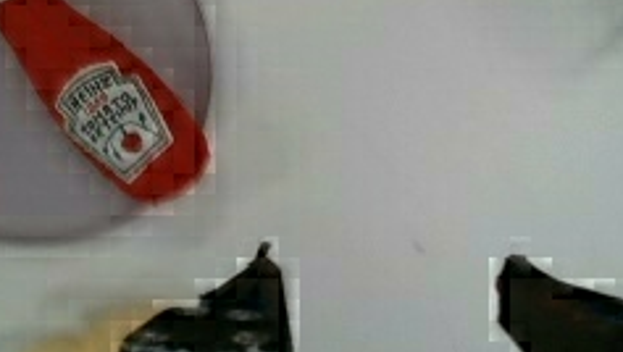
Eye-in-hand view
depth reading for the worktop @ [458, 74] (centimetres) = 58.8
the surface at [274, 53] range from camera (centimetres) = 56.9
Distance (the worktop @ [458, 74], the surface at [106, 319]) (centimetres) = 30.4
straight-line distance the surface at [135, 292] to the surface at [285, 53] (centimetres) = 19.9
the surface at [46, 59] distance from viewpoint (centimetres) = 49.9
